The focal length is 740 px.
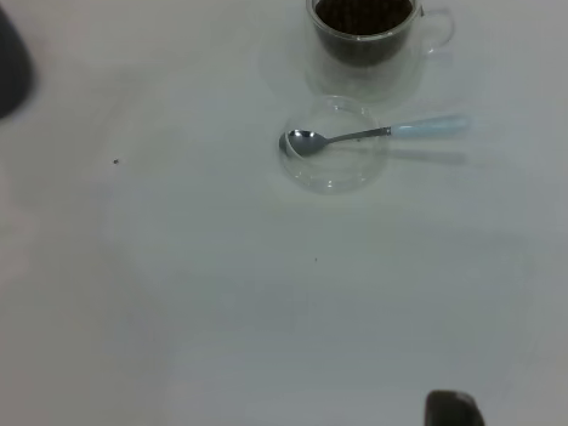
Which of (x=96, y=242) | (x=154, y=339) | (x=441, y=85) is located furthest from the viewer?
(x=441, y=85)

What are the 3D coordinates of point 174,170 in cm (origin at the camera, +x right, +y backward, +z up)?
(-8.7, -59.6, 3.4)

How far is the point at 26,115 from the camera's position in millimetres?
641

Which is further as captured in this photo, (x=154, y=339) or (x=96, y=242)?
(x=96, y=242)

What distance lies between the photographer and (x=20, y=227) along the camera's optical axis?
577 mm

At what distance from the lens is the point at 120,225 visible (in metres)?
0.57

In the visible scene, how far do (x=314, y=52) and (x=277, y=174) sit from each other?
0.11 metres

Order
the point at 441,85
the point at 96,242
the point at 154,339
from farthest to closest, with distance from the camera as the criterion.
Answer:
the point at 441,85, the point at 96,242, the point at 154,339

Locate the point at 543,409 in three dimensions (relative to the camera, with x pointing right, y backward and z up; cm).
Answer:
(16.6, -46.4, -12.6)

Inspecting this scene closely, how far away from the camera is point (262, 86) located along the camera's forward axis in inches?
25.16

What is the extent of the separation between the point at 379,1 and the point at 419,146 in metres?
0.12

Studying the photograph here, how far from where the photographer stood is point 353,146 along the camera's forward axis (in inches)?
23.44

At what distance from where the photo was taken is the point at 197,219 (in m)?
0.57

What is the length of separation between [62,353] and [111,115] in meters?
0.21

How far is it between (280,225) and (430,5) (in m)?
0.27

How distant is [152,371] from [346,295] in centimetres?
14.3

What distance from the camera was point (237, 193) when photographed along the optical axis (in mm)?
579

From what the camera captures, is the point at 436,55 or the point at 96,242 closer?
the point at 96,242

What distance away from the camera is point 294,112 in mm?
620

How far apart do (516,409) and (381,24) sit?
304mm

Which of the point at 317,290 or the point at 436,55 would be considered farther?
the point at 436,55

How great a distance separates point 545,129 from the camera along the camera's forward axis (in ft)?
1.93

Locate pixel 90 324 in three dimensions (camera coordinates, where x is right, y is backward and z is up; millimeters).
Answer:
(-136, -526, -79)
